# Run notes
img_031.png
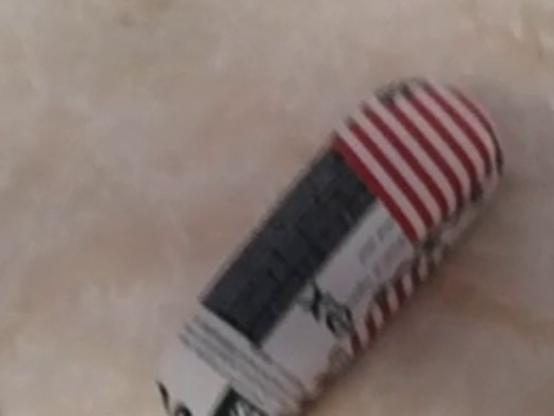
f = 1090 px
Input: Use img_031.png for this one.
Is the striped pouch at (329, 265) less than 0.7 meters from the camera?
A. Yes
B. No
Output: A
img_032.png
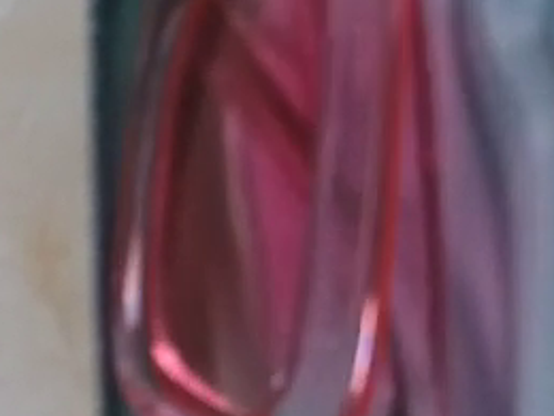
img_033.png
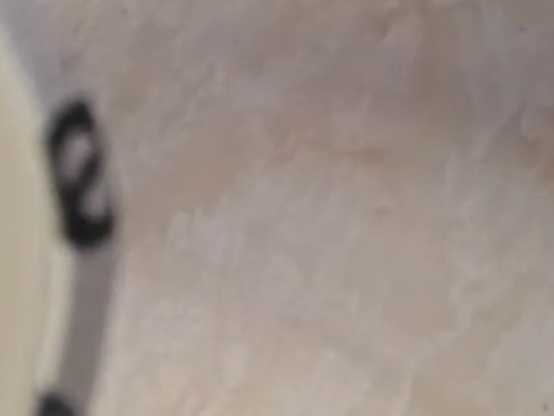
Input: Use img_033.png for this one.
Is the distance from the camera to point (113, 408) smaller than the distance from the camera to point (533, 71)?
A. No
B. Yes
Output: A
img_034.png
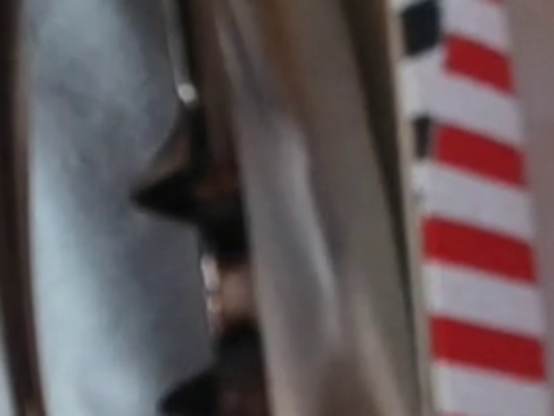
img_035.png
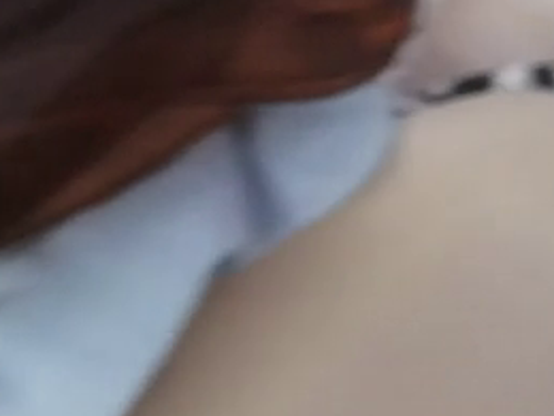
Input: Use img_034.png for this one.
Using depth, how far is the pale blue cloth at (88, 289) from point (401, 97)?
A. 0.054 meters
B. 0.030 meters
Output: A
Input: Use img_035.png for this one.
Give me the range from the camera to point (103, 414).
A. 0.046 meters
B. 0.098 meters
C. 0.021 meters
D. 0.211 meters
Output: B
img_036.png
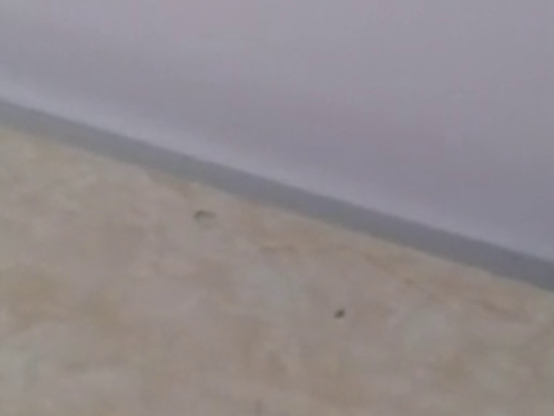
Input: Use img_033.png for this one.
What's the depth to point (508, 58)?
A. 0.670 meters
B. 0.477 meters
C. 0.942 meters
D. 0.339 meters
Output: D
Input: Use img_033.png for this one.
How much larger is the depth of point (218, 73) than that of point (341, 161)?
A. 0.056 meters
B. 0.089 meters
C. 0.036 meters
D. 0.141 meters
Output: B
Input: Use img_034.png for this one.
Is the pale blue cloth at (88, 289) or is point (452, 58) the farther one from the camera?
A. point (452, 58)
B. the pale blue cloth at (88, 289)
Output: B
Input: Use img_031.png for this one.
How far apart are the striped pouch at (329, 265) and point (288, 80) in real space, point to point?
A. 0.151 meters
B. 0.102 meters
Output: A
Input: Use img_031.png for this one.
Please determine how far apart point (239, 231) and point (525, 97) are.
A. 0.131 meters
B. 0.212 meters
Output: A
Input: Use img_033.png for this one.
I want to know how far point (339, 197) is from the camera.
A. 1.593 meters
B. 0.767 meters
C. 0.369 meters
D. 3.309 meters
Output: C
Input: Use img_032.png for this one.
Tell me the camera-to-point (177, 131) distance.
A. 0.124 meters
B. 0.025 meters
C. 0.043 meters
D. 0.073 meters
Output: A
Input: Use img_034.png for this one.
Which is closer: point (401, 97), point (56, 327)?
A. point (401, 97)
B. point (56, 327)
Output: A
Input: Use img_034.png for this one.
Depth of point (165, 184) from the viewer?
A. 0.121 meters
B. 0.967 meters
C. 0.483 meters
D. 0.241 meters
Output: A
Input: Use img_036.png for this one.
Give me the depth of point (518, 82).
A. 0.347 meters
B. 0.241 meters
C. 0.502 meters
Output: C
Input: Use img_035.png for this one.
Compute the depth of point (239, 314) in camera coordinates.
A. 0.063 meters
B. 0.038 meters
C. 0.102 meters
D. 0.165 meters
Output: C
